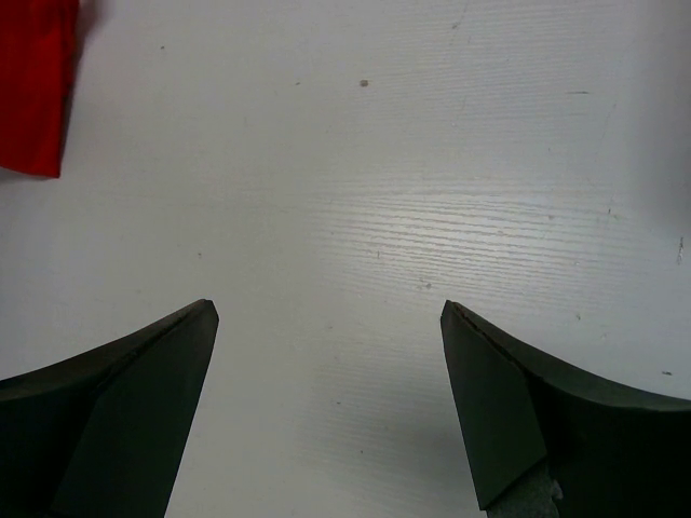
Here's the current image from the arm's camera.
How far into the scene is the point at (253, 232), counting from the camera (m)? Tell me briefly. The distance from the camera to the point at (253, 232) is 0.330 m.
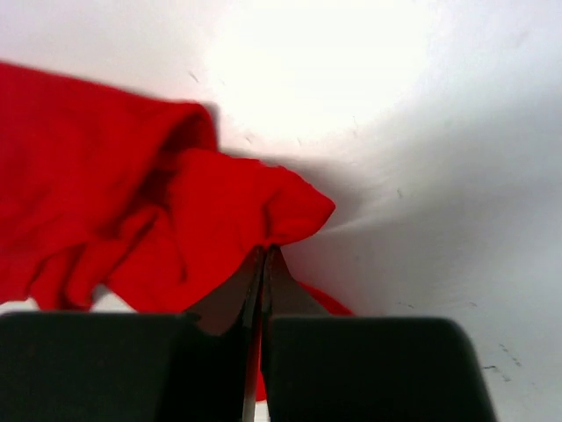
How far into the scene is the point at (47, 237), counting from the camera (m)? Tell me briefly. The distance from the camera to the point at (47, 237) is 0.213 m.
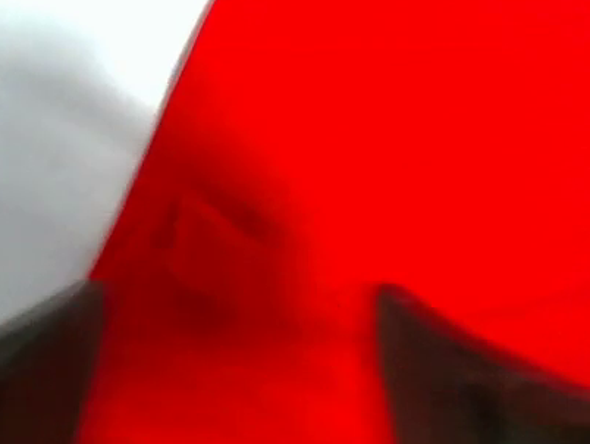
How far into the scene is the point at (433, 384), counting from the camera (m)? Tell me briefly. The distance from the camera to the point at (433, 384) is 0.100 m.
